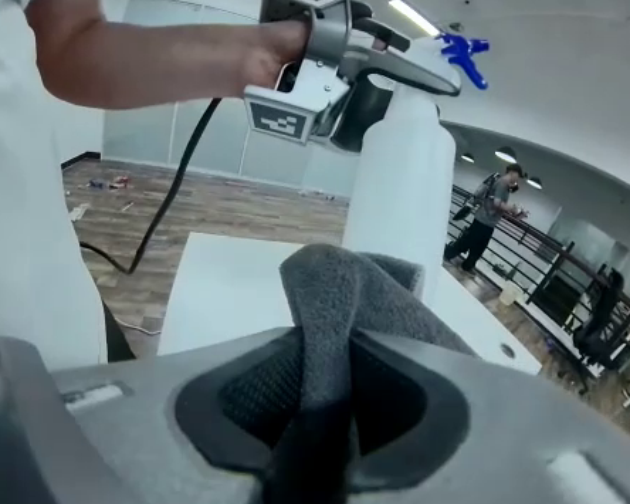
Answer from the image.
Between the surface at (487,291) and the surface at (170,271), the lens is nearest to the surface at (170,271).
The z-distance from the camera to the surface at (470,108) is 2.6 metres.
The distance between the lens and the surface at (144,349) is 0.8 metres.
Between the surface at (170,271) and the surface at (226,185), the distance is 1.9 metres.
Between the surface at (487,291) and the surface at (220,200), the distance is 3.5 metres.
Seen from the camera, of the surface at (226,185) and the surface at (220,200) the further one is the surface at (226,185).
